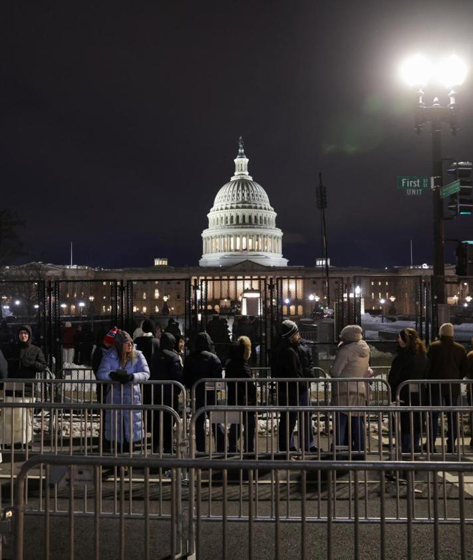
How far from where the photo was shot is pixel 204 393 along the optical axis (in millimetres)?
7895

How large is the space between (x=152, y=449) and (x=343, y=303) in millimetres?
8039

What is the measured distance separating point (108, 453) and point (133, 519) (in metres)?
1.89

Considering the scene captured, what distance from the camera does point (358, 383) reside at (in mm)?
7539

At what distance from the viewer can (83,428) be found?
9766mm

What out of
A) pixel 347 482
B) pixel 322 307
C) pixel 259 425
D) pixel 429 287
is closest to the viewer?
pixel 347 482

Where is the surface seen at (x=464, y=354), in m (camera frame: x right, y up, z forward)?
(3.29, -1.07, 8.60)

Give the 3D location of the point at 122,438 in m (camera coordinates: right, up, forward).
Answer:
(-1.27, -1.77, 6.66)

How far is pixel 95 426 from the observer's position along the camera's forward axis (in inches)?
381

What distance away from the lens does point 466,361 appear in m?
8.62

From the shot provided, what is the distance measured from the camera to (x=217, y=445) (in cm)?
788

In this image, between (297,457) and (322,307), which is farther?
(322,307)

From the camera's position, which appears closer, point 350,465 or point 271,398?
point 350,465

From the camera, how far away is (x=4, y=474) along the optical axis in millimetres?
6926

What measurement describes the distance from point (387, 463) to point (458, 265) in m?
8.77

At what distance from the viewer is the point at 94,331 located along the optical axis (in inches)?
821

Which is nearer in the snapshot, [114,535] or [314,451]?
[114,535]

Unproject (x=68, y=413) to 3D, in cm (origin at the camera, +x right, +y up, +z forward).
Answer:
(-294, -235, 1047)

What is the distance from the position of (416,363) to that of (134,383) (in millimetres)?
3754

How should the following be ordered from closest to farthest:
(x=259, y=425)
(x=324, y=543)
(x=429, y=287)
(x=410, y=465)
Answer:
1. (x=410, y=465)
2. (x=324, y=543)
3. (x=259, y=425)
4. (x=429, y=287)

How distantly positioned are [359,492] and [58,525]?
121 inches

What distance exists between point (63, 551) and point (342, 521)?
2.34 meters

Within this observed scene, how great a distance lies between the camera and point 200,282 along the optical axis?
13945 mm
